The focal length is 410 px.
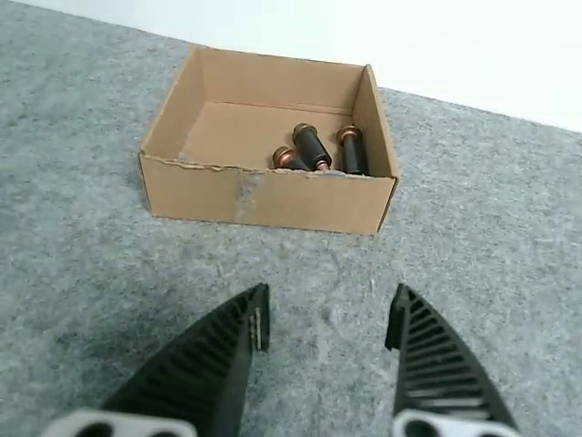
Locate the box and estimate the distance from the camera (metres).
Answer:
(265, 195), 0.245 metres

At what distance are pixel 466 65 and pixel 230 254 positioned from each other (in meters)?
0.304

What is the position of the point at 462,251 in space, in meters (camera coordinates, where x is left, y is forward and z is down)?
(-0.107, 0.272, 0.022)

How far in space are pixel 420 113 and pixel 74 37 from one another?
367 millimetres

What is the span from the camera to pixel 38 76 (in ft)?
1.214

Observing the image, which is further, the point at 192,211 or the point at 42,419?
the point at 192,211

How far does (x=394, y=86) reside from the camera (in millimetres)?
430

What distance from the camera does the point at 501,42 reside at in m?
0.377

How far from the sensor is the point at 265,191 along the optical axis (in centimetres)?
24.3

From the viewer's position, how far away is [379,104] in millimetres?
298

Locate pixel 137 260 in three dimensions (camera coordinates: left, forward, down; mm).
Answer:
(95, 238, 24)

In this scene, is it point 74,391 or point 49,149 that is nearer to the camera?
point 74,391

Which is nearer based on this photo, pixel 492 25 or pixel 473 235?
pixel 473 235

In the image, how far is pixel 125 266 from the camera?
0.770 ft

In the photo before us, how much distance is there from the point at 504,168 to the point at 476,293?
146 mm

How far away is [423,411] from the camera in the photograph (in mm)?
79

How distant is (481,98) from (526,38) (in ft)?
0.213

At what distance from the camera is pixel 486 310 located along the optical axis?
0.240m
